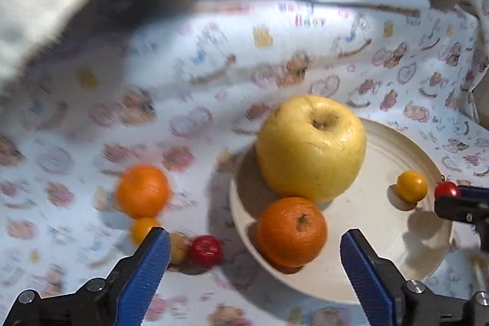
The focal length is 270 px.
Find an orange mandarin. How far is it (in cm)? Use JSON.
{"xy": [291, 232], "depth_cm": 16.5}
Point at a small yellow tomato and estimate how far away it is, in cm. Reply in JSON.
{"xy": [412, 186], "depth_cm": 20.2}
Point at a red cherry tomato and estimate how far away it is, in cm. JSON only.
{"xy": [445, 191], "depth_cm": 16.9}
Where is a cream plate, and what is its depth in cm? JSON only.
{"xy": [414, 261], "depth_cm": 17.1}
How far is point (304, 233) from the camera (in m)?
0.165
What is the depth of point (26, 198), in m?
0.197
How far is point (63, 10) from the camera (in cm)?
7.5
